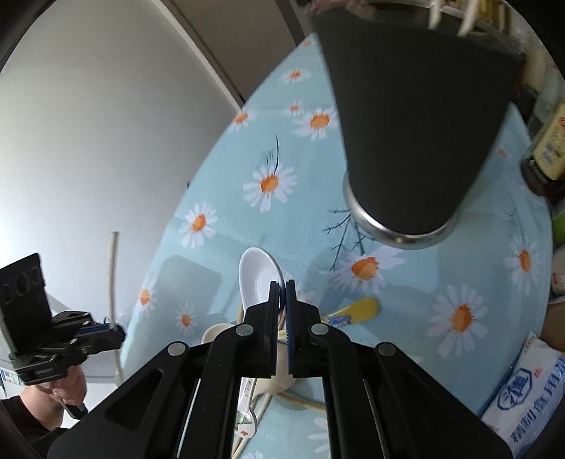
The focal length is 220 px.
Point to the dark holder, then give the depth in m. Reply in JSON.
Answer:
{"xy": [413, 117], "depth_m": 0.063}

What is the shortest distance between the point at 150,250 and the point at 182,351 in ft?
4.802

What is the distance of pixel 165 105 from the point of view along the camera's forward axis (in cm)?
103.7

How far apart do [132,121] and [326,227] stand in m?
1.304

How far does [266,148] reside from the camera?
0.261 meters

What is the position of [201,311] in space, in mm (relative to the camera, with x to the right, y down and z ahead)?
(-84, 82, 210)

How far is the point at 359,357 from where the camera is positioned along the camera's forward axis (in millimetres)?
67

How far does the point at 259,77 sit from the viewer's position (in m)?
1.160

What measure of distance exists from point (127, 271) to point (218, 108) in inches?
51.80

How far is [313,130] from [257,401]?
302 millimetres

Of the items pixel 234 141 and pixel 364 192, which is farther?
pixel 234 141

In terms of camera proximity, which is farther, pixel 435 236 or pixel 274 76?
pixel 274 76

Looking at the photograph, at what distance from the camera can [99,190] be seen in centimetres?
86.6

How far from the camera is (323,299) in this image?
172 mm

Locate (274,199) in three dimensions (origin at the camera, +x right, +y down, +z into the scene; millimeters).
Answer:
(-6, -37, 227)

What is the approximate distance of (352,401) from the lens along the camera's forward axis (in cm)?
4.4

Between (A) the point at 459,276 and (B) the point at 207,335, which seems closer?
(A) the point at 459,276

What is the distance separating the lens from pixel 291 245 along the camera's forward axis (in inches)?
7.91
